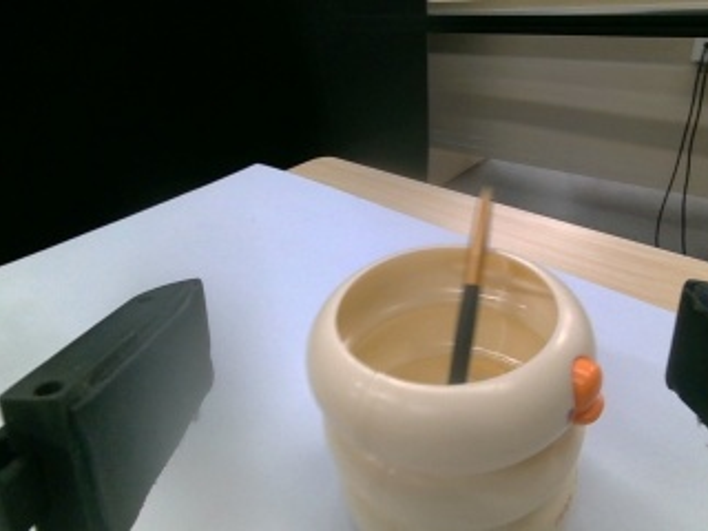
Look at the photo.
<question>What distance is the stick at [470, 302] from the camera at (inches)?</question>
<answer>approximately 7.4 in</answer>
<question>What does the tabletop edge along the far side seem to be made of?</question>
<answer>It seems to be made of wood or a wood-look laminate, with a light grain.</answer>
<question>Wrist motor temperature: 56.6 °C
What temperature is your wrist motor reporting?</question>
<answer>My wrist motor is reporting 56.6 °C.</answer>
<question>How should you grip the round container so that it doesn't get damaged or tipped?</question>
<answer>Close your jaws gently around its sides and keep it upright while you lift.</answer>
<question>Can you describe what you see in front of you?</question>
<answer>A cream-coloured round container with an orange detail on its side sits on a pale surface, with a thin two-tone stick standing in it. My two dark gripper jaws are on either side of it. Behind the table there is a large black area on the left and a pale wall with hanging dark cables on the right.</answer>
